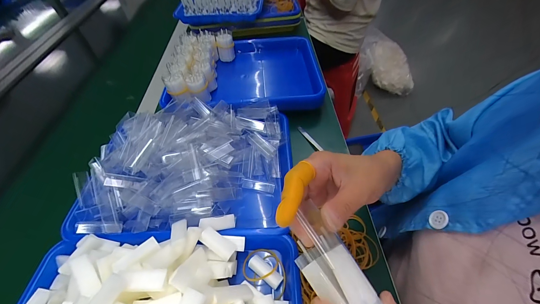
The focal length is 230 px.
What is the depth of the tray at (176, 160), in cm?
38.2
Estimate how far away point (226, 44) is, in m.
0.565
